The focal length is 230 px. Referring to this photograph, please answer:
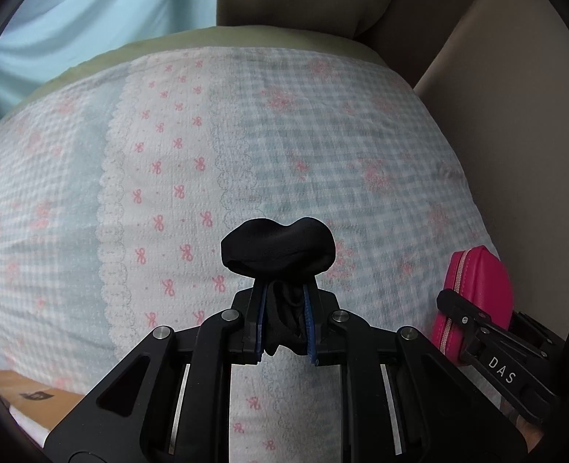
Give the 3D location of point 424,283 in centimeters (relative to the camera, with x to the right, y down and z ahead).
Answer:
(16.5, 6.4, 22.7)

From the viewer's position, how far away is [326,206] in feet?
0.758

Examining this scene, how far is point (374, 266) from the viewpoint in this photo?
223mm

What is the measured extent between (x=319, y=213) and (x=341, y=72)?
263 millimetres

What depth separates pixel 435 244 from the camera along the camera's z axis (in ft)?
0.801

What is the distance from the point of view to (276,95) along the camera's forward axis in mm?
261

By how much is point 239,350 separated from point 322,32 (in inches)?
23.45

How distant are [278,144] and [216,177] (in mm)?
79

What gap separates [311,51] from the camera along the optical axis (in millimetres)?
306

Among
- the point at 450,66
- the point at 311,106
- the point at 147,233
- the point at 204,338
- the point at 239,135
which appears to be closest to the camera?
the point at 204,338

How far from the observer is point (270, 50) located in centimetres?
28.8

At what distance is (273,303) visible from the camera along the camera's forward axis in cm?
9.2

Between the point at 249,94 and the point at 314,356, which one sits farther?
the point at 249,94

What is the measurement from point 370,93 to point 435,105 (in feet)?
1.103

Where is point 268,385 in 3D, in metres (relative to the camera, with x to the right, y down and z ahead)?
(-0.015, 0.143, 0.174)

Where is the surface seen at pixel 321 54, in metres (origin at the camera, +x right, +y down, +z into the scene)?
(0.067, -0.315, 0.309)

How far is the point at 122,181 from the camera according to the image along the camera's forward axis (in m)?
0.195

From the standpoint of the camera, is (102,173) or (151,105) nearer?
(102,173)

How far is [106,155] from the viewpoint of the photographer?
19.7 cm

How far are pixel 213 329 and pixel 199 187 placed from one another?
173 mm

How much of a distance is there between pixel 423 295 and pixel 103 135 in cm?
44.4

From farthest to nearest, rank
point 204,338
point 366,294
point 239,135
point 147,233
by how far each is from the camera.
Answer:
point 239,135 → point 366,294 → point 147,233 → point 204,338

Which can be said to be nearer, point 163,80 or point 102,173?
point 102,173
